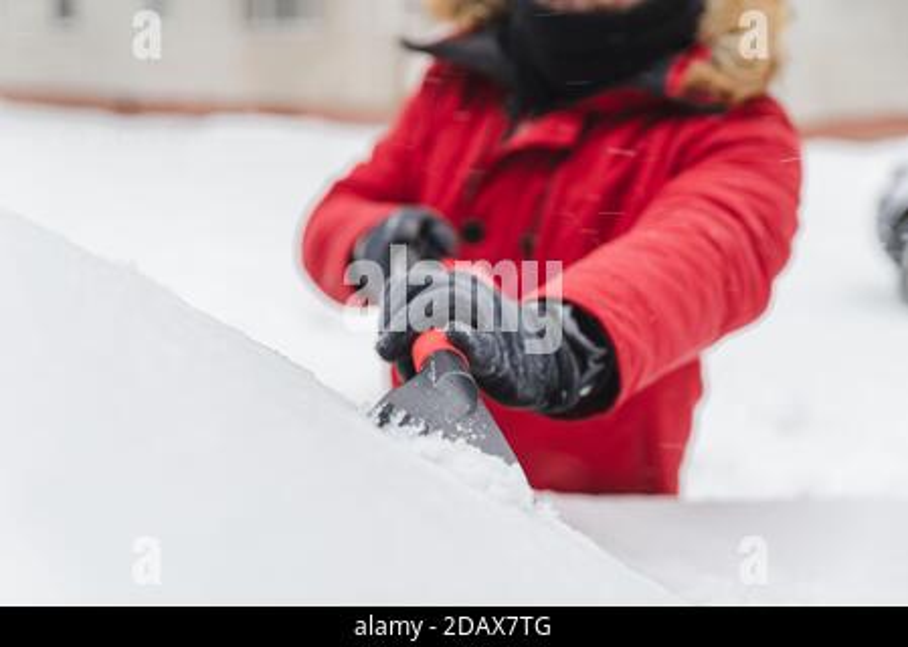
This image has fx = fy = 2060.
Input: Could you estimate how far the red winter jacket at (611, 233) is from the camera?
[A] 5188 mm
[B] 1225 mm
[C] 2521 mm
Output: [C] 2521 mm
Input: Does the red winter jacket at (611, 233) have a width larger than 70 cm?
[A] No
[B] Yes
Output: [A] No
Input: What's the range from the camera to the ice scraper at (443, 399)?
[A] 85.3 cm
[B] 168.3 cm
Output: [B] 168.3 cm
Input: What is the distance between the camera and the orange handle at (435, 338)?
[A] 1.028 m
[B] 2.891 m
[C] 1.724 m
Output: [C] 1.724 m
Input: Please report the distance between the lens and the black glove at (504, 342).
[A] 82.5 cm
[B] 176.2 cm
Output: [B] 176.2 cm
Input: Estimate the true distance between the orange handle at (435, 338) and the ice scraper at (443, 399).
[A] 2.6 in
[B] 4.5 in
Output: [A] 2.6 in
